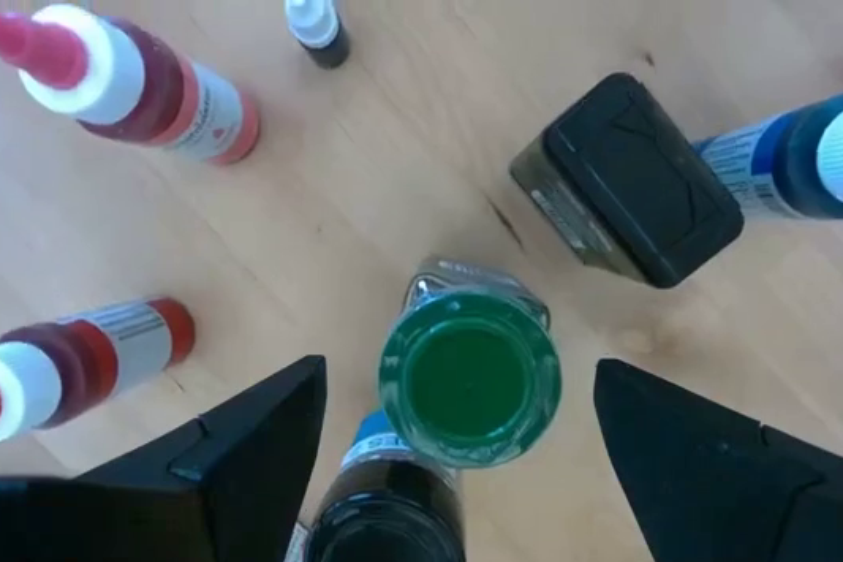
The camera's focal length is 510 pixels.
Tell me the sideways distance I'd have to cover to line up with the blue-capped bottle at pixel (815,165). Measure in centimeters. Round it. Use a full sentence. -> Taken left-right from the claw, the blue-capped bottle at pixel (815,165) is located 10 cm right.
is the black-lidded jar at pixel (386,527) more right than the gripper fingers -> no
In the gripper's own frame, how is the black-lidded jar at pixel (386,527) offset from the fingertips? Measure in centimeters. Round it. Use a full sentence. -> It's 2 cm left, 5 cm down and 1 cm forward in the gripper's frame.
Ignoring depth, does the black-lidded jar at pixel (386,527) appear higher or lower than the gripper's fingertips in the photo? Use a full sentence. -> In the photo, the black-lidded jar at pixel (386,527) appears lower than the gripper's fingertips.
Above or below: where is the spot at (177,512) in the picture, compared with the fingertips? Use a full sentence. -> In the picture, the spot at (177,512) is below the fingertips.
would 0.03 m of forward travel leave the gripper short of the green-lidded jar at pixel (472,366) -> no
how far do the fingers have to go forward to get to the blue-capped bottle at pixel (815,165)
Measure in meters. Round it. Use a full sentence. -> The along-axis distance from the fingertips to the blue-capped bottle at pixel (815,165) works out to 0.04 m.
